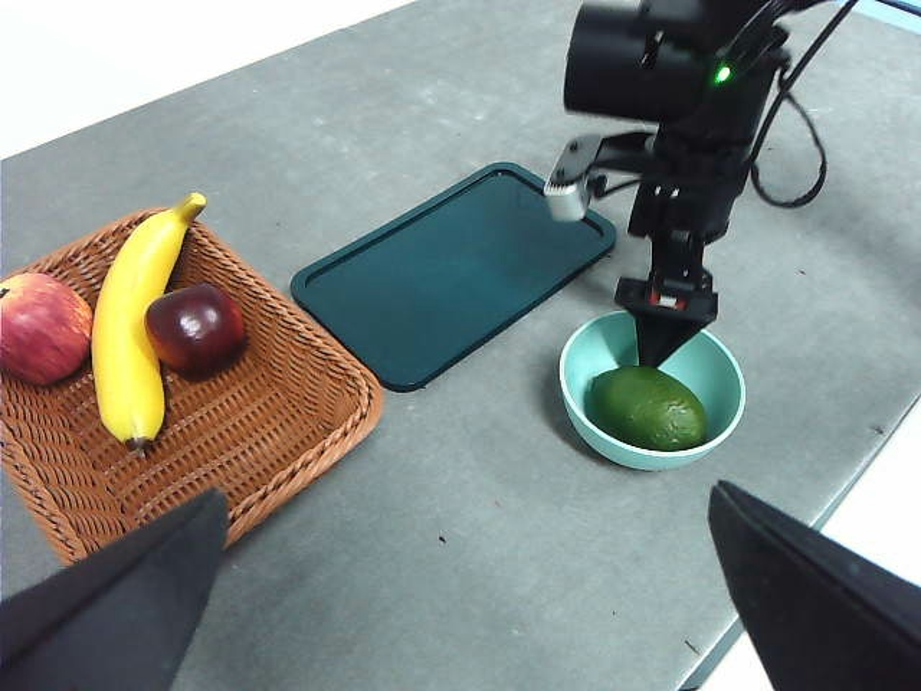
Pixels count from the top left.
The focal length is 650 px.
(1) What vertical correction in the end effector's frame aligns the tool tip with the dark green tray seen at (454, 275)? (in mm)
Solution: down by 66
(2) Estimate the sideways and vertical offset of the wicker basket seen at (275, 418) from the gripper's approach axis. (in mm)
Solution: left by 139, down by 137
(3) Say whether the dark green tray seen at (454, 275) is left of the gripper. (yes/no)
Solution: yes
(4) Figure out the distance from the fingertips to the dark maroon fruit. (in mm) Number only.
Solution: 370
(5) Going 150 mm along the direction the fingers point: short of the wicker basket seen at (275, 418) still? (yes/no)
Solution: yes
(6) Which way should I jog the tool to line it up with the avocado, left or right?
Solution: right
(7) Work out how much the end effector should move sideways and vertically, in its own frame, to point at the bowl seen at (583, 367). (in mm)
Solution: right by 80, down by 110
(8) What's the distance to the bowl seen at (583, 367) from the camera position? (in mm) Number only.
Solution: 475
